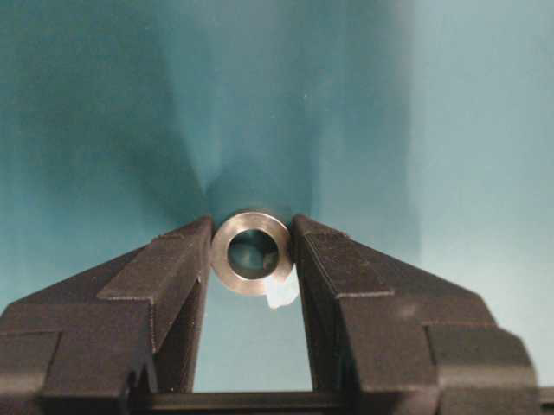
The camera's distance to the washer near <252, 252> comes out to 17 cm.
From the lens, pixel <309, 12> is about 14 cm away.
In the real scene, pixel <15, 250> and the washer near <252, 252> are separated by 7 cm, point to point.
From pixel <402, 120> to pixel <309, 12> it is 4 cm.
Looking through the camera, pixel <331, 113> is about 15 cm away.
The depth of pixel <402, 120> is 15 cm.
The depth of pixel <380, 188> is 15 cm.
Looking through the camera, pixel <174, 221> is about 15 cm away.
